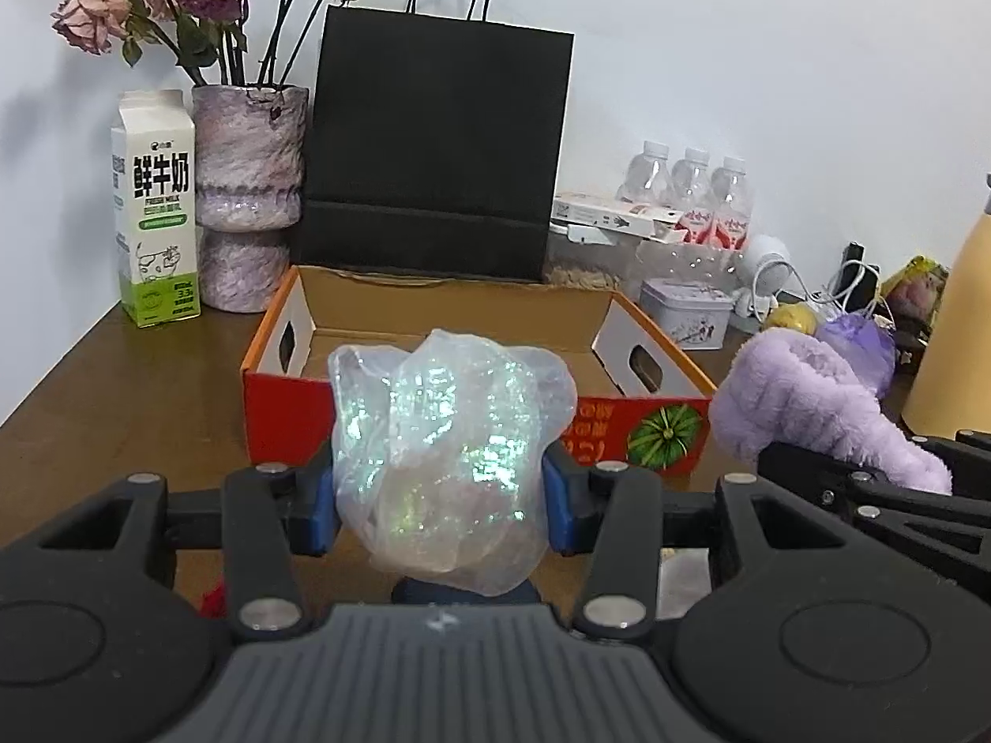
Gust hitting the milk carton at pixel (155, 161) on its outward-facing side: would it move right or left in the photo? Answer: Right.
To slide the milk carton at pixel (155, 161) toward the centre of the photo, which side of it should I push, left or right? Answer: Left.
